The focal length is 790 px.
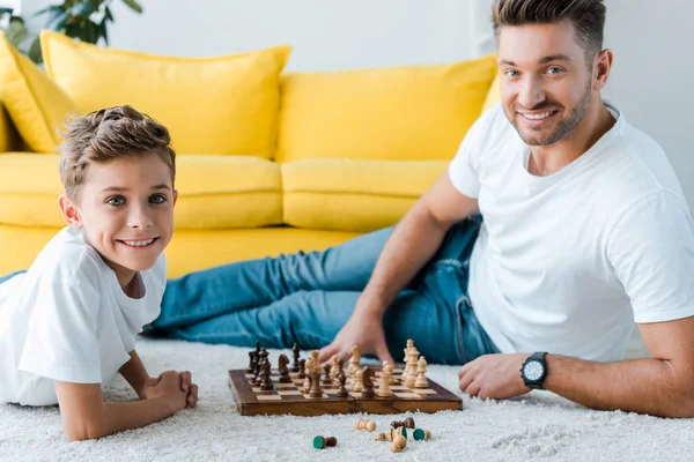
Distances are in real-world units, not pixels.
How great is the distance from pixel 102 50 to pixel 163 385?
224cm

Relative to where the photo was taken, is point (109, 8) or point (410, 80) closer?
point (410, 80)

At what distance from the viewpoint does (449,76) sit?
3320 millimetres

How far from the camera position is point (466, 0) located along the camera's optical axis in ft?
14.0

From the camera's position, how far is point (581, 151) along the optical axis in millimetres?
1684

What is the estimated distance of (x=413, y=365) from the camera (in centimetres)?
176

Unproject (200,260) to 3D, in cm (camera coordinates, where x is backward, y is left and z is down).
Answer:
(-263, 49, 10)

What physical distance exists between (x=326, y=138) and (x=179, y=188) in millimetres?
887

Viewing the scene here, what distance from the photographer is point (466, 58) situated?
4.49 metres

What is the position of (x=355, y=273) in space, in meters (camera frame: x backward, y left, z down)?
(-2.31, -0.03, 0.12)

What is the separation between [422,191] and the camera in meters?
2.70

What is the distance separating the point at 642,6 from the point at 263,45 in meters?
2.30

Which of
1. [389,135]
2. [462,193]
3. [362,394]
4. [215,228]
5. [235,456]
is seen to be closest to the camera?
[235,456]

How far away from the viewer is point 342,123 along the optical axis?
131 inches

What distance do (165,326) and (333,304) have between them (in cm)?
53

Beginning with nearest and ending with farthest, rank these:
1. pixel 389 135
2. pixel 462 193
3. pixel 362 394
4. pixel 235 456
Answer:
pixel 235 456, pixel 362 394, pixel 462 193, pixel 389 135

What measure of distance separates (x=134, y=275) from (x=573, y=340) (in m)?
0.95

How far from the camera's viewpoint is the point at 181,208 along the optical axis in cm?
260

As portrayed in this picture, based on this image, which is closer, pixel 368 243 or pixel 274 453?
pixel 274 453

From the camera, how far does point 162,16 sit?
4.48m

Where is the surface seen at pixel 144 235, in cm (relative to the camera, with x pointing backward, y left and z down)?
(-142, 37, 1)

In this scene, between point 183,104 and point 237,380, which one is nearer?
point 237,380

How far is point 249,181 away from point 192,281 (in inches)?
18.3
